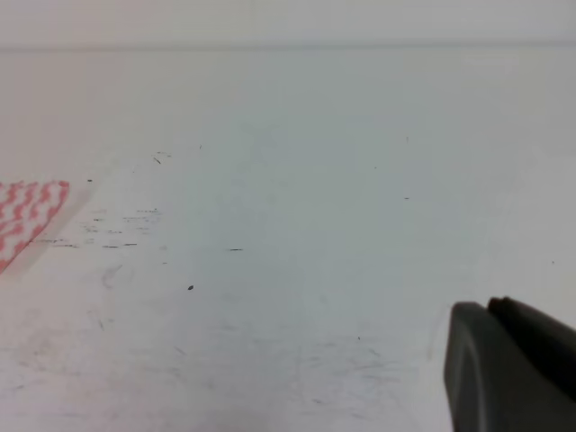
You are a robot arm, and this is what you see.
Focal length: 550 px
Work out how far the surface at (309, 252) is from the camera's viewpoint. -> The picture puts the surface at (309, 252) at a depth of 365 mm.
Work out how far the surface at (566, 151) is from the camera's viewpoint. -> The picture puts the surface at (566, 151) at a depth of 448 mm.
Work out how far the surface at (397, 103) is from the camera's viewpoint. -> The picture puts the surface at (397, 103) at a depth of 536 mm.
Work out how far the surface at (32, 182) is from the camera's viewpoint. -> The picture puts the surface at (32, 182) at a depth of 455 mm.
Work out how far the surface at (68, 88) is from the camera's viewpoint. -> The picture puts the surface at (68, 88) at a depth of 606 mm.
